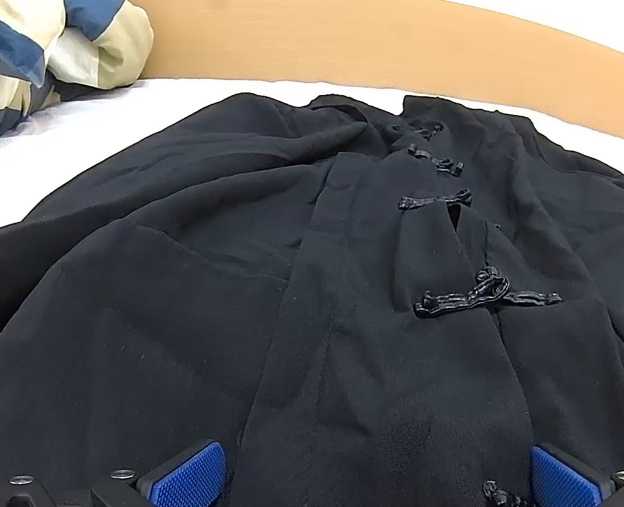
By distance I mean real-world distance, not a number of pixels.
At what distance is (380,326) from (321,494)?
0.08m

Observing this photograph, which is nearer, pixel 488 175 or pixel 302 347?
pixel 302 347

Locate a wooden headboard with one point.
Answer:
(431, 39)

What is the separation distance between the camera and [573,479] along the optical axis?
89 mm

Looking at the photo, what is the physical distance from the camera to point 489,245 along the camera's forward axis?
0.27 metres

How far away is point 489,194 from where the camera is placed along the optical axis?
0.37 meters

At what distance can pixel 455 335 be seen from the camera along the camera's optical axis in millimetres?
187

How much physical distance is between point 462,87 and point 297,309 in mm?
891

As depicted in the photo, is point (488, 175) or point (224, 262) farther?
point (488, 175)

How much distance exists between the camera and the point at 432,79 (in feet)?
3.07

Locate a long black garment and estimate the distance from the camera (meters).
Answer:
(368, 289), 0.224 meters

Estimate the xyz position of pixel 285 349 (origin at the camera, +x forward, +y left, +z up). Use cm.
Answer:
(18.0, 1.1, -3.7)

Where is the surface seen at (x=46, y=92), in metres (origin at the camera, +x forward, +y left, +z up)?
(0.774, 0.524, 0.333)

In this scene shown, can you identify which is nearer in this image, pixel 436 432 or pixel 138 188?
pixel 436 432

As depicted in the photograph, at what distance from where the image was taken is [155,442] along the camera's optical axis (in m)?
0.14

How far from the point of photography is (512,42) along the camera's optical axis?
0.88 metres

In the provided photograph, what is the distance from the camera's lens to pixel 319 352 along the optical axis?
0.18m

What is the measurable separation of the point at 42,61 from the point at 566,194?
62.4 cm

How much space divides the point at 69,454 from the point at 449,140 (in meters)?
0.46
